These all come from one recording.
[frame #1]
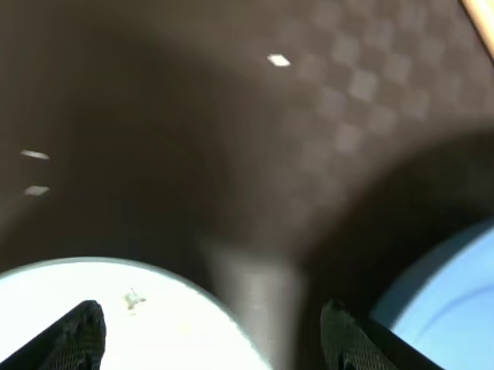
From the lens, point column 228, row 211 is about 15.9 cm away.
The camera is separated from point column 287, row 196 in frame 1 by 16.3 cm.
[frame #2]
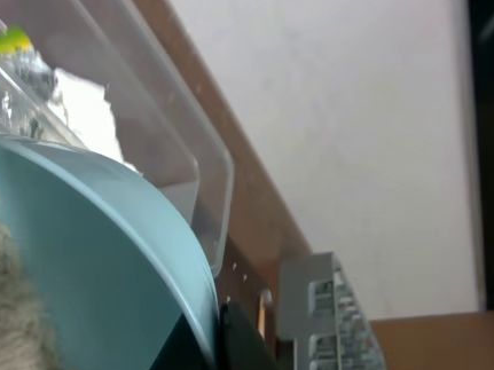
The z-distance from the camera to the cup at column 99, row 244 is 11.6 cm.
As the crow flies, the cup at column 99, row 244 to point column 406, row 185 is 73.8 cm.
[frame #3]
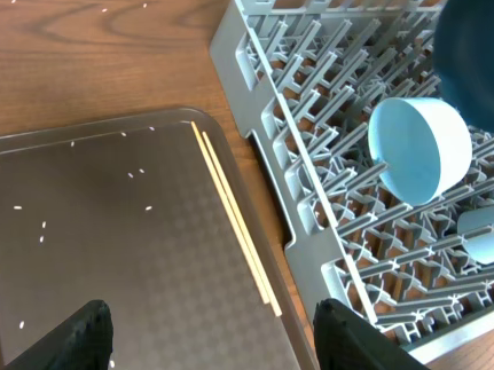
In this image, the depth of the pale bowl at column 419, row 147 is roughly 38.6 cm.
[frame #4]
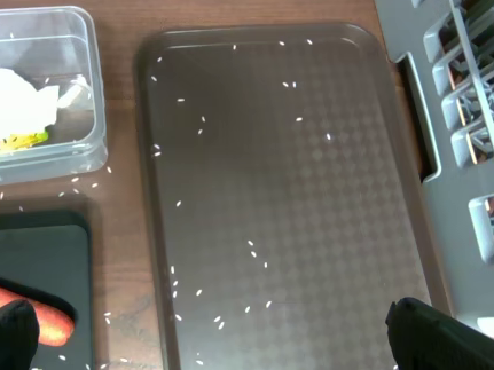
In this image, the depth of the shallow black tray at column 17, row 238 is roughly 34.1 cm.
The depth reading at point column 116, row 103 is 39.4 cm.
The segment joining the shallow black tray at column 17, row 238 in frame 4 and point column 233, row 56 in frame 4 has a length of 30.3 cm.
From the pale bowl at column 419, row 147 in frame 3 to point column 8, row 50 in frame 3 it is 48.2 cm.
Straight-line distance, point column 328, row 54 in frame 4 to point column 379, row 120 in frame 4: 10.1 cm.
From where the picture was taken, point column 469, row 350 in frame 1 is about 17.1 cm away.
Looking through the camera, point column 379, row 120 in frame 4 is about 45.4 cm away.
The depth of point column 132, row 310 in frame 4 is 35.0 cm.
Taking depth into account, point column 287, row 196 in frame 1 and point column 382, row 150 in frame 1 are 4.7 cm apart.
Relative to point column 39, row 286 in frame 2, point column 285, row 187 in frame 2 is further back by 66.2 cm.
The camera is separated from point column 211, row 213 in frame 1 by 15.8 cm.
